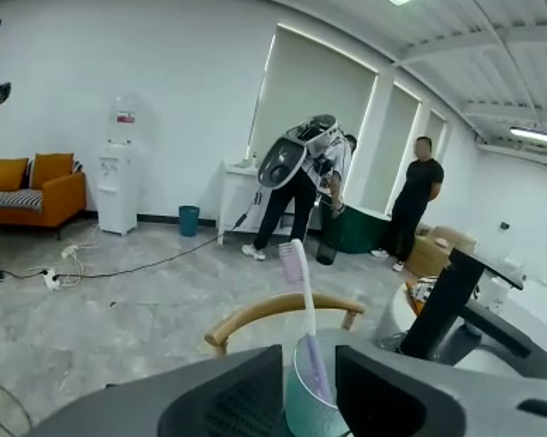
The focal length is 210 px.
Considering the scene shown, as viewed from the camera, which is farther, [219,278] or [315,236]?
[315,236]

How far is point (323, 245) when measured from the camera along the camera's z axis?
83.94 inches

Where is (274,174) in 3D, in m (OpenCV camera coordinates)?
(0.002, -0.344, 1.650)

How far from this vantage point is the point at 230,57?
2021 mm

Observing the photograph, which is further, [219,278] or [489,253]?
[489,253]

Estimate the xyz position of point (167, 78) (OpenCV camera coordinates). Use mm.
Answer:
(-1093, -1414, 1915)

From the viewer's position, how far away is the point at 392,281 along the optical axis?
1956 millimetres

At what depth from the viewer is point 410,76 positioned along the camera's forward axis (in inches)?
100.41

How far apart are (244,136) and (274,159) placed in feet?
2.83

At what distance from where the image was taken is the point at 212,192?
241.0 centimetres

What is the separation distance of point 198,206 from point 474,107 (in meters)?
4.45

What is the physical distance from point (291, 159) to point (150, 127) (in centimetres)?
152.1

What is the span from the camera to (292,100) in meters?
2.38

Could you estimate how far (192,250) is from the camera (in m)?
1.90

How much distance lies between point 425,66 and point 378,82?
773mm

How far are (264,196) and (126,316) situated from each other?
58.92 inches

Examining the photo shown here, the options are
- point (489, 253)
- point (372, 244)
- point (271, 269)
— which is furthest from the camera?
point (489, 253)

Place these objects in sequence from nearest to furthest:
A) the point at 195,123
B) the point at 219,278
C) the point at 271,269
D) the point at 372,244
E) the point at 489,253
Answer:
the point at 219,278, the point at 271,269, the point at 195,123, the point at 372,244, the point at 489,253

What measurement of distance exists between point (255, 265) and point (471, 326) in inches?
66.26

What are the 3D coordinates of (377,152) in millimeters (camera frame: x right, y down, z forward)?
(1490, -1005, 2866)

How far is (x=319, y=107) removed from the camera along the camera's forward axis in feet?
8.13

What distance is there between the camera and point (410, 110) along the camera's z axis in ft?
9.17
